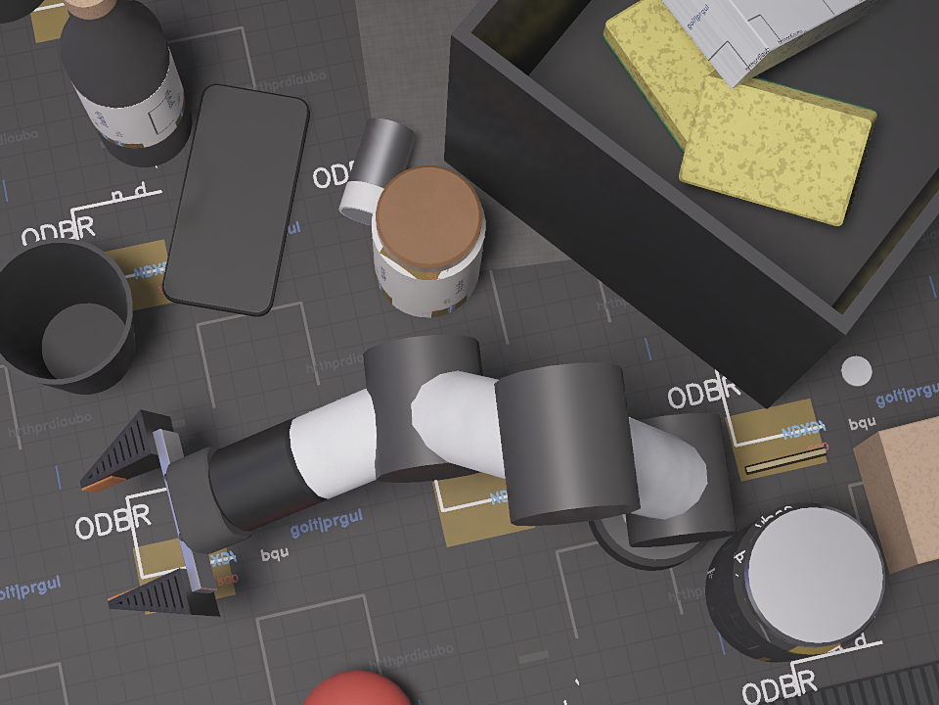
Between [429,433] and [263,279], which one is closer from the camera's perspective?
[429,433]

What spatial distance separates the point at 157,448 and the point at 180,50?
0.316 meters

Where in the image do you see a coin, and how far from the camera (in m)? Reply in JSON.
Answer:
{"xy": [856, 371], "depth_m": 1.195}

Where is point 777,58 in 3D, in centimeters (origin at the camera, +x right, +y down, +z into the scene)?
(18.7, -17.8, 114.7)

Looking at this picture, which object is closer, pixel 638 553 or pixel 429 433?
pixel 429 433

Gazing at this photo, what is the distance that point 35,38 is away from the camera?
1226 millimetres

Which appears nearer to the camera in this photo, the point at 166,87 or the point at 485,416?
the point at 485,416

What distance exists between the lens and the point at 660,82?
3.940 ft

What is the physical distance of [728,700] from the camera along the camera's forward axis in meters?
1.152

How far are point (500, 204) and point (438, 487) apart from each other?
0.187 m

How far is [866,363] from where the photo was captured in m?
1.196

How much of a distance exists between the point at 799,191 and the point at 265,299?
0.337 m

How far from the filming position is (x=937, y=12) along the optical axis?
49.00 inches

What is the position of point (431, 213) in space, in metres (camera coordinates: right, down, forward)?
(-0.022, -0.079, 1.081)

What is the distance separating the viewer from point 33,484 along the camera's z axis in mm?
1167

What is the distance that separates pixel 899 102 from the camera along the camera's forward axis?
4.039 feet

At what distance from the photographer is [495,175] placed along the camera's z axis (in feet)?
3.825

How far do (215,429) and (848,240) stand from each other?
0.420m
